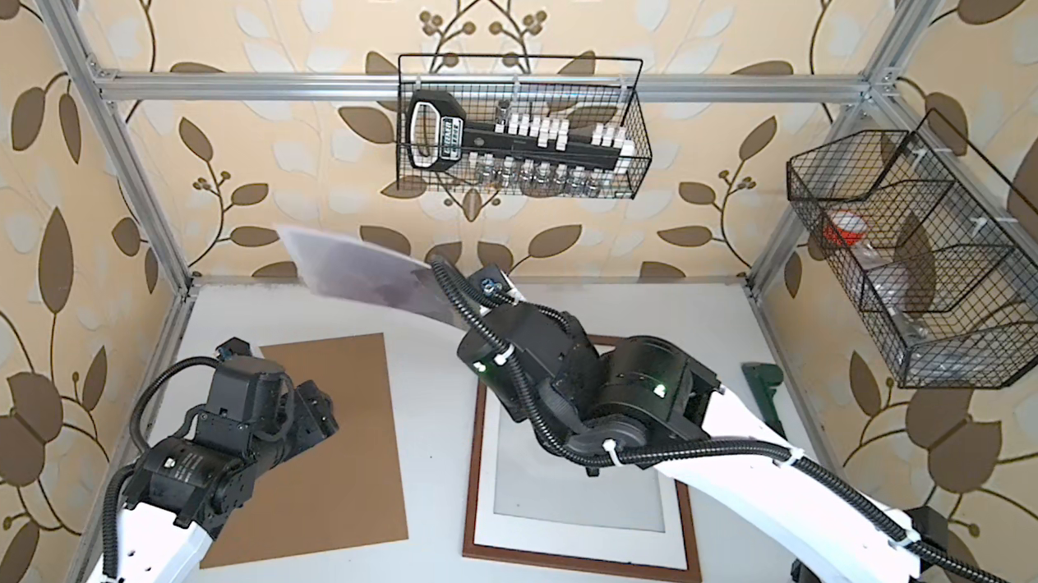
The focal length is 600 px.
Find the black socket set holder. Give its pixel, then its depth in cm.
(440, 132), 86.2 cm
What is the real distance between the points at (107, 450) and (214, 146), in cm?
54.6
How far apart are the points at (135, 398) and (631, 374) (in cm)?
98.9
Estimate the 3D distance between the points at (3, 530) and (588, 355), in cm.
77.5
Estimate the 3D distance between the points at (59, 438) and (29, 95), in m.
0.478
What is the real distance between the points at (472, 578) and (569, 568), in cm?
14.0
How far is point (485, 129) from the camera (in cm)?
85.3
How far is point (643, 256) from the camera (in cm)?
122.7
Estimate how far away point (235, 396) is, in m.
0.537
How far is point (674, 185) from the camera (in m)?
1.091
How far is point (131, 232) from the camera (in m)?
1.115
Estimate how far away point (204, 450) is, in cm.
52.4
